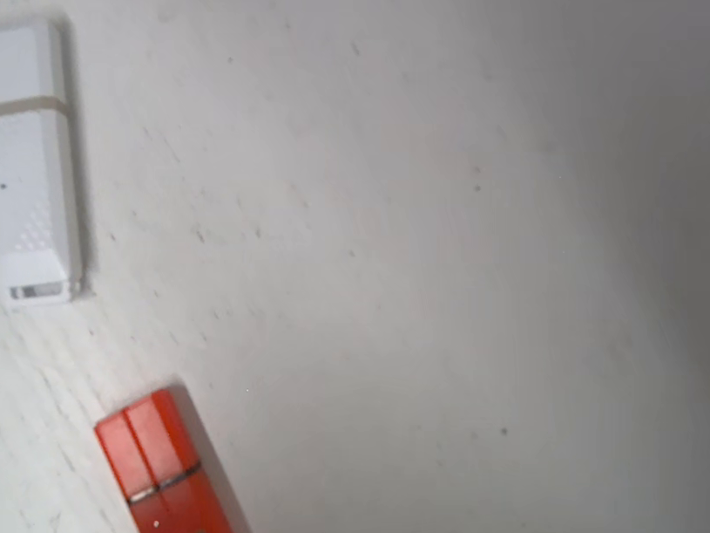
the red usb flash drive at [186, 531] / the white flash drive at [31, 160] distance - 0.076 m.
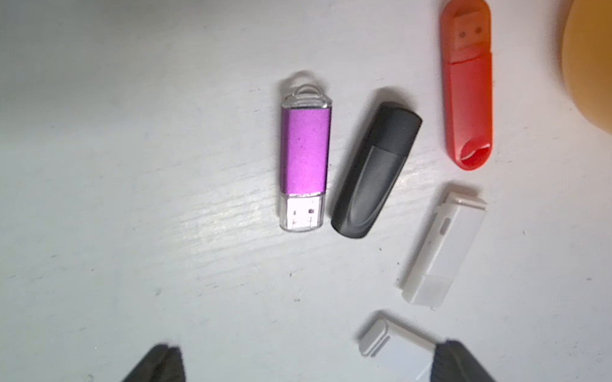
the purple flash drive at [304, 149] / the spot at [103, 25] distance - 0.072 m.
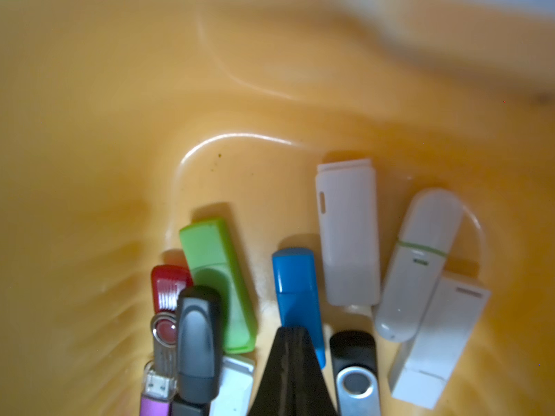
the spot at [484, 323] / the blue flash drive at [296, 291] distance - 0.076 m.
